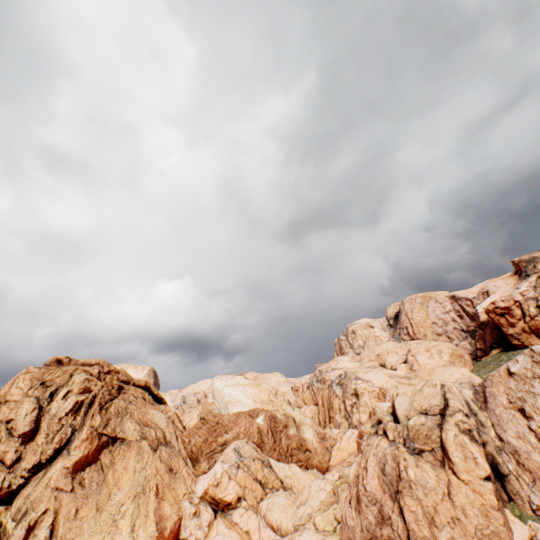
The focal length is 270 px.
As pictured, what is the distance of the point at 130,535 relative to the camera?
2644 cm

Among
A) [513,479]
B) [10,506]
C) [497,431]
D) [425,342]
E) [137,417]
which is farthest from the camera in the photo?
[425,342]

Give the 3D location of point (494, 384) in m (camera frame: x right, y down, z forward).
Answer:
(15.22, 7.74, 18.28)

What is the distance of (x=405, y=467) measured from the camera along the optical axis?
1827 centimetres

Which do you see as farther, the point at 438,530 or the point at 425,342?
the point at 425,342

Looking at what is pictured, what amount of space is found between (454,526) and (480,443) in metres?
4.76

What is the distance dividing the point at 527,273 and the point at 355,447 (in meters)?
67.5

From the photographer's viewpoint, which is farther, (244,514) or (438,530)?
(244,514)

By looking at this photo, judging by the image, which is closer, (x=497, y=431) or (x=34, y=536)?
(x=497, y=431)

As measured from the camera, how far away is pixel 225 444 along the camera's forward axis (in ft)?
135

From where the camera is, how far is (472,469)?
1552 centimetres

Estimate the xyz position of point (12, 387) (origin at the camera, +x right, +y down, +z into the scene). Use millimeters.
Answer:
(-30729, 14032, 32188)

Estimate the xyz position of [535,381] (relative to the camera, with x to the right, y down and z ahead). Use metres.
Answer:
(16.03, 6.75, 16.31)

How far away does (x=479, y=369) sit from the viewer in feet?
206

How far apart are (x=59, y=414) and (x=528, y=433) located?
139 feet

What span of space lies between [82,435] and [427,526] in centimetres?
3378

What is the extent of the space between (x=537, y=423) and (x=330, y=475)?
126ft

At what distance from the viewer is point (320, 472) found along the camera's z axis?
43.6m

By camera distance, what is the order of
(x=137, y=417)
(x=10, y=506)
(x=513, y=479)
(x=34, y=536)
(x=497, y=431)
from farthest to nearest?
(x=137, y=417) → (x=10, y=506) → (x=34, y=536) → (x=497, y=431) → (x=513, y=479)

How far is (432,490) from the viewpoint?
16.7 m

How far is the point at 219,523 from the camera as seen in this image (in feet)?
100.0

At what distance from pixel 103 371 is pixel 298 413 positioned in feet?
124

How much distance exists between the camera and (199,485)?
115ft
